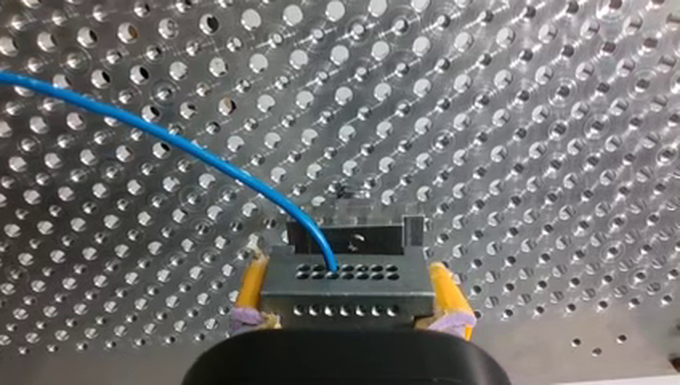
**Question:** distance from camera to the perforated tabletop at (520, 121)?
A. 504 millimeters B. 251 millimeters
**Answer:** B

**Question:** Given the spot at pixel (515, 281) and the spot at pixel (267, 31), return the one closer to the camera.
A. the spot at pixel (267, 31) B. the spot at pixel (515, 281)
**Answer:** A

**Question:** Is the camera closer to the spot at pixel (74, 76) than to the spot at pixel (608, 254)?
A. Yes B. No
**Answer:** A

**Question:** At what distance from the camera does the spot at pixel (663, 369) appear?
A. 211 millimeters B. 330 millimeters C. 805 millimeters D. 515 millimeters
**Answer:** B

